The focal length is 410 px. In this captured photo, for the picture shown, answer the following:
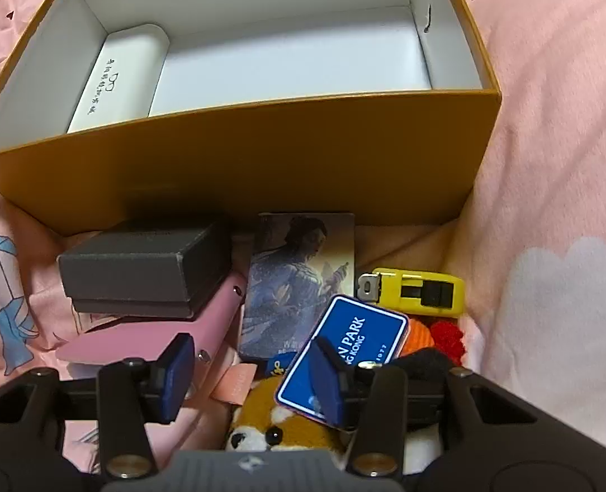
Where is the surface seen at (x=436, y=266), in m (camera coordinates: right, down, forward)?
(0.077, 0.012, 0.231)

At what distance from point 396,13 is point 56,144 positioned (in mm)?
290

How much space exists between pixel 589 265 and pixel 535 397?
0.057 m

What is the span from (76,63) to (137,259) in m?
0.236

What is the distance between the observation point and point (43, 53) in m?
0.255

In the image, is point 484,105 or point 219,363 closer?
point 484,105

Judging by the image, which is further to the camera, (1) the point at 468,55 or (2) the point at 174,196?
(2) the point at 174,196

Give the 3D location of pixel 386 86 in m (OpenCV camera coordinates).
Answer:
(0.063, -0.116, 0.289)

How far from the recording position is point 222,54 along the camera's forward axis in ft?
1.085

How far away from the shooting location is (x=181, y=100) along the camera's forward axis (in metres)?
0.317

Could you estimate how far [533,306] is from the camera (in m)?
0.159

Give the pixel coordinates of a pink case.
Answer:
(160,336)

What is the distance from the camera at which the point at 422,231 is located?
0.796 ft

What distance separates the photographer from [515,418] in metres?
0.068

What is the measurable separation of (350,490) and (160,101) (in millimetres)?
335

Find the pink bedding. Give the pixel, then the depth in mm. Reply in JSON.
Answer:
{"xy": [596, 93], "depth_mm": 153}

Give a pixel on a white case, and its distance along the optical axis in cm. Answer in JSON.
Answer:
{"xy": [118, 79], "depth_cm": 30.7}

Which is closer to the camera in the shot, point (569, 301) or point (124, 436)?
point (124, 436)

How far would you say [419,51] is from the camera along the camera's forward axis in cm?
29.8

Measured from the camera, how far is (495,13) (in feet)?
0.788

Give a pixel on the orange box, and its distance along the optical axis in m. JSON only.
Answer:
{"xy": [238, 166], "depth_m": 0.197}
